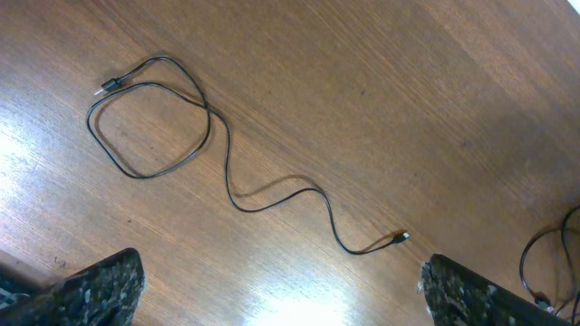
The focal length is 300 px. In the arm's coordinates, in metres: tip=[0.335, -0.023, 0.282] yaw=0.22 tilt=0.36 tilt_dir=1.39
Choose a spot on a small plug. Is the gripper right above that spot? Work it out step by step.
Small plug: at (402, 237)
Going straight down, the gripper lands at: (256, 160)
Gap right in the picture ≈ 0.210 m
Gap up in the picture ≈ -0.115 m
Picture right, in the arm's axes = (cos(yaw), sin(yaw)) = (cos(0.22), sin(0.22)) = (0.976, 0.218)
Picture up, in the arm's axes = (-sin(yaw), cos(yaw)) = (-0.218, 0.976)
Move = gap right × picture right + gap up × picture up = 0.210 × (0.976, 0.218) + (-0.115) × (-0.218, 0.976) = (0.230, -0.066) m
New position = tip + move = (0.335, -0.023) + (0.230, -0.066) = (0.565, -0.089) m
Distance to move = √(0.230² + (-0.066)²) = 0.239 m
Lined up (within 0.02 m)? 0.239 ≥ 0.02, so no
